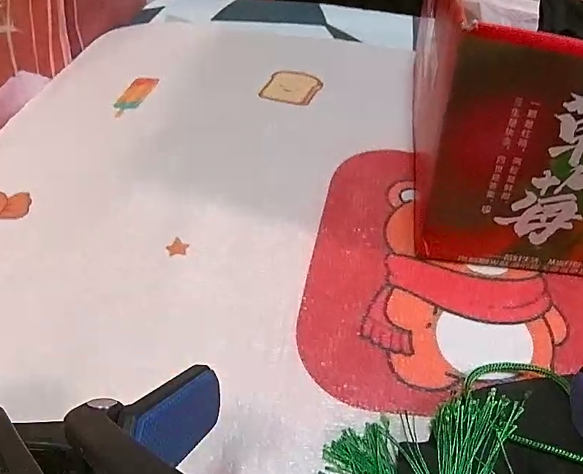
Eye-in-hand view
- Looking at this photo, would you say the point at x=203, y=269 is nearer to the camera than the point at x=36, y=105? Yes or no?
- Yes
- Give the depth of the point at x=513, y=418 relative to the camera. Answer in mm. Reply in plain English.
- Roughly 192 mm.
- distance from camera to the point at x=47, y=157 in mm? Reply in plain English.
- Approximately 340 mm.
- Who's closer to the camera, the point at x=79, y=58 or the point at x=157, y=252? Reply in plain English.
- The point at x=157, y=252 is the nearer one.
- In three-dimensional space, how far apart are the point at x=163, y=91 and the point at x=203, y=269 in mm? Reply in plain English.
- 181 mm or so.
- How far away from the viewer does the point at x=163, y=91 sit in mm? Reply in plain English.
- Depth: 393 mm.
